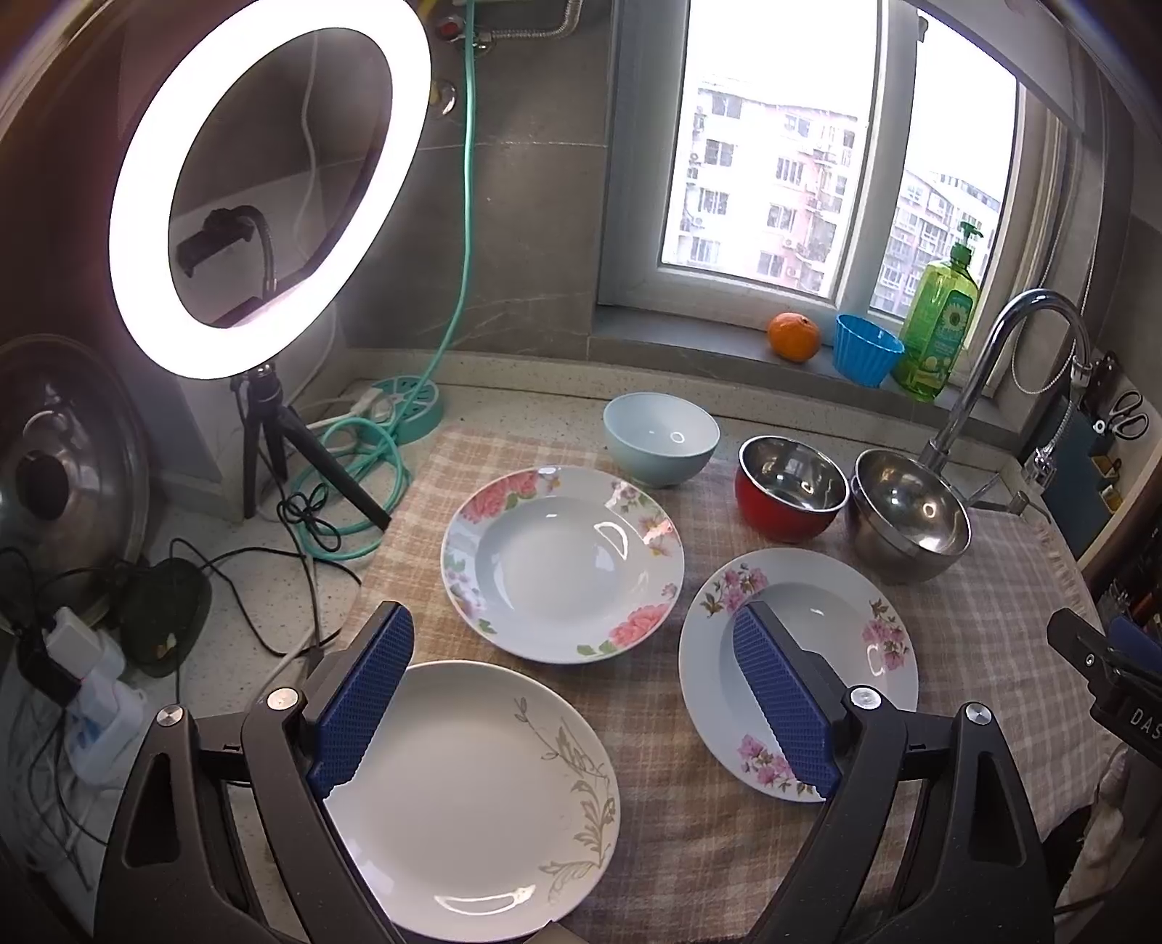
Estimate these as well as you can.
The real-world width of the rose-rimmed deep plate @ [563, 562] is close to 0.174 metres.
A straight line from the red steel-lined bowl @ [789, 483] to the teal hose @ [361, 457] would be 0.464 metres long.
